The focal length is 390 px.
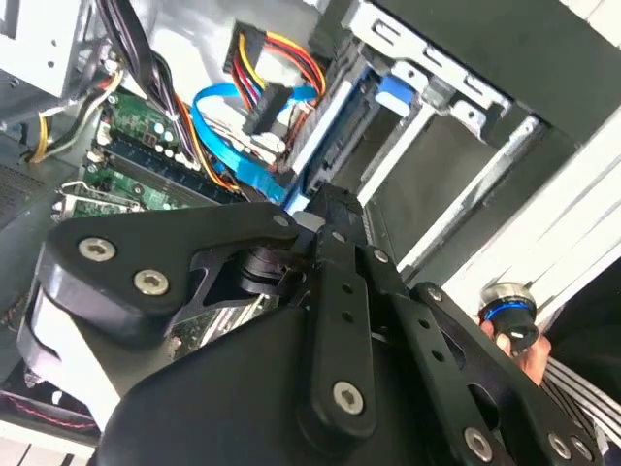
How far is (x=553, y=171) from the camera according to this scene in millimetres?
179

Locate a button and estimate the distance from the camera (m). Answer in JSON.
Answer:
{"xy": [511, 325], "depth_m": 0.414}

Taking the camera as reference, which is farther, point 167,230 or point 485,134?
point 485,134

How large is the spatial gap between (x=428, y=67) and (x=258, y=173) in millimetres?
85

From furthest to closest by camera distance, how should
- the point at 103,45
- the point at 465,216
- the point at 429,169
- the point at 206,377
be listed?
the point at 429,169
the point at 103,45
the point at 465,216
the point at 206,377

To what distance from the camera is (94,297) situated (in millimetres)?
64

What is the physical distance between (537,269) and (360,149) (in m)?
0.337

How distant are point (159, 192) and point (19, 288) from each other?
0.161 meters

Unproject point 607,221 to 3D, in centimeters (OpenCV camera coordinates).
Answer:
(31.0, -1.0, 39.4)

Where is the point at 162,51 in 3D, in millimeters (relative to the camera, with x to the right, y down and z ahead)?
(-121, -148, 315)

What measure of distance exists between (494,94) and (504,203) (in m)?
0.053

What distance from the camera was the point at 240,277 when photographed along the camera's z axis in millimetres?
108

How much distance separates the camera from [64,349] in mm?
67

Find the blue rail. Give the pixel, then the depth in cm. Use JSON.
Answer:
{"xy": [393, 94], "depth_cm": 17.4}

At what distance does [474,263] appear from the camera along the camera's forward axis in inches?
16.81

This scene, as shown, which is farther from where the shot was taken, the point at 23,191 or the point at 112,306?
the point at 23,191

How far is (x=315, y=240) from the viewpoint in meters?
0.120

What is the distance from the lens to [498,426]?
0.302 ft

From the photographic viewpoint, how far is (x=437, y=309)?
112mm
